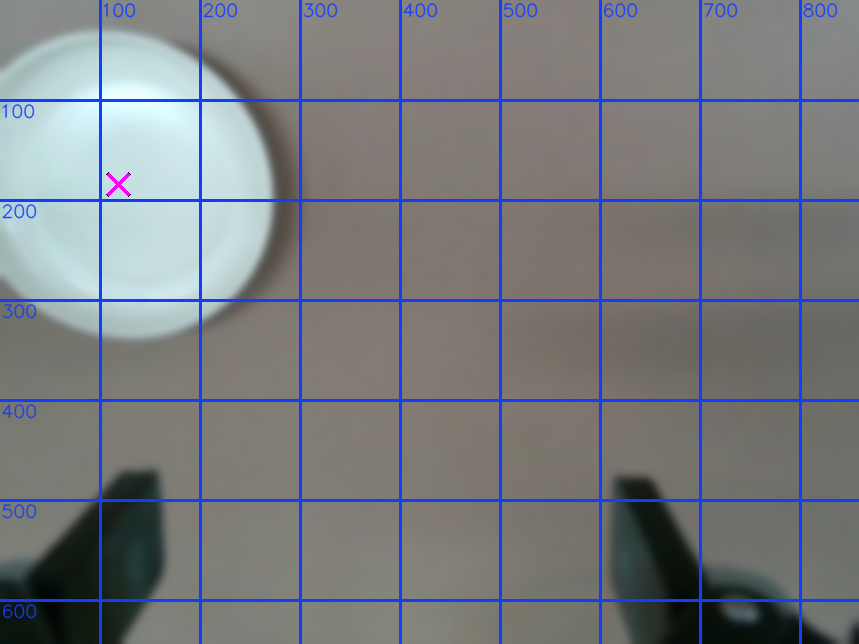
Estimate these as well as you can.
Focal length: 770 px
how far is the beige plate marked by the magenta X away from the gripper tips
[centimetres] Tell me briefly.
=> I estimate 41.1cm.
